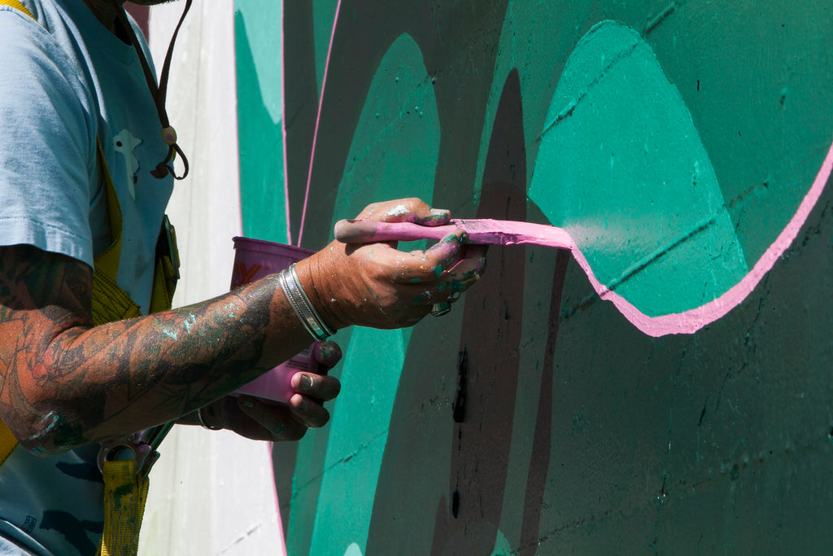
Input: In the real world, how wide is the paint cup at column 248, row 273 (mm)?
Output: about 98 millimeters
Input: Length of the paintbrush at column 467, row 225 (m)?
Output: about 0.202 meters
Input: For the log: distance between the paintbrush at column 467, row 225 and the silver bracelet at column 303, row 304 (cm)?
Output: about 16.0 centimeters
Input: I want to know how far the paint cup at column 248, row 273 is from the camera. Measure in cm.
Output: about 132.1 centimeters
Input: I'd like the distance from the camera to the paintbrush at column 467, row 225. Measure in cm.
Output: about 117.2 centimeters
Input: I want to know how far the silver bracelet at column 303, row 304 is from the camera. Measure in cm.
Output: about 115.4 centimeters
